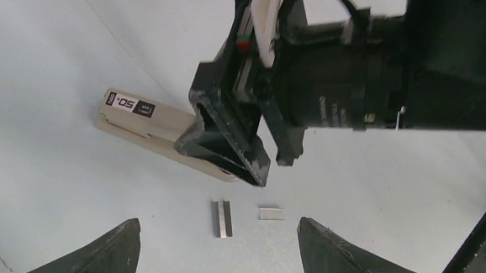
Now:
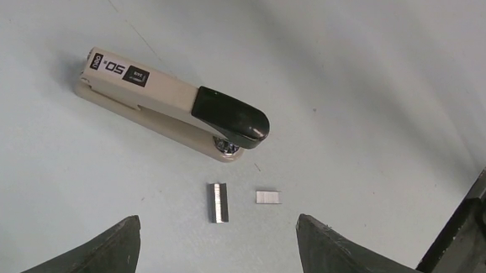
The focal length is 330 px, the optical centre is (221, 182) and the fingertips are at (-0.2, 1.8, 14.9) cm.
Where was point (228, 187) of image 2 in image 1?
[232, 204]
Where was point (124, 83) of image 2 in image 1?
[134, 115]
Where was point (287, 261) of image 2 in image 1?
out of view
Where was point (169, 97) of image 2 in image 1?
[171, 125]
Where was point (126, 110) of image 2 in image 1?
[137, 138]
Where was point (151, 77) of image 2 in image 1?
[157, 109]
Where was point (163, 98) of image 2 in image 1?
[166, 126]
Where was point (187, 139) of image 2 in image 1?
[192, 162]
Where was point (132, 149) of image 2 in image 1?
[143, 171]
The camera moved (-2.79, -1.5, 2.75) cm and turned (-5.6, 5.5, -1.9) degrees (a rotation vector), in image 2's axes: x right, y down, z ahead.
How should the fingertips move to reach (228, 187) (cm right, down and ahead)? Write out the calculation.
In image 1: (232, 204)
Lens distortion: small
With the camera's turn undone = (232, 204) rotated by (5.6, -5.5, 1.9) degrees = (200, 172)
Parallax in x = 200 − 228 = -28 px
Pixels from centre = 200 − 221 = -21 px
Depth = (focal length × move right − pixels from centre × move ahead) / parallax = (330 × (-2.79) − (-21) × 2.75) / (-28) = (-920.7 − (-57.75)) / (-28) = -862.95 / (-28) = 30.8 cm
Right of the camera = (x − centre x) × depth / focal length = (228 − 221) × 30.8 / 330 = 0.7 cm
Down from the camera = (y − centre y) × depth / focal length = (187 − 182) × 30.8 / 330 = 0.5 cm
Offset = (right, down, depth) − fingertips = (0.7, 0.5, 30.8) − (-0.2, 1.8, 14.9) = (0.9, -1.3, 15.9) cm
Would the fingertips close on that exact spot? no
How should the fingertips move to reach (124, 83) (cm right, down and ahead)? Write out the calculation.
In image 1: (134, 115)
Lens distortion: small
With the camera's turn undone = (134, 115) rotated by (5.6, -5.5, 1.9) degrees = (99, 74)
Parallax in x = 99 − 124 = -25 px
Pixels from centre = 99 − 221 = -122 px
Depth = (focal length × move right − pixels from centre × move ahead) / parallax = (330 × (-2.79) − (-122) × 2.75) / (-25) = (-920.7 − (-335.5)) / (-25) = -585.2 / (-25) = 23.4 cm
Right of the camera = (x − centre x) × depth / focal length = (124 − 221) × 23.4 / 330 = -6.9 cm
Down from the camera = (y − centre y) × depth / focal length = (83 − 182) × 23.4 / 330 = -7.0 cm
Offset = (right, down, depth) − fingertips = (-6.9, -7.0, 23.4) − (-0.2, 1.8, 14.9) = (-6.7, -8.8, 8.5) cm
Would the fingertips close on that exact spot? no
